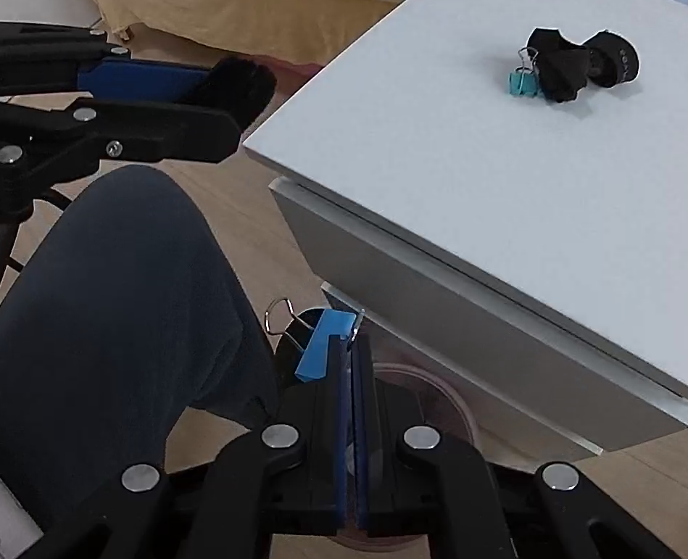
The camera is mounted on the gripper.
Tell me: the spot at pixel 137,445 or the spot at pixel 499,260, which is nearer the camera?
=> the spot at pixel 499,260
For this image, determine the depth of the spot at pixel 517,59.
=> 0.283 meters, roughly.
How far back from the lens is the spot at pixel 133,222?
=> I'd say 0.265 meters.
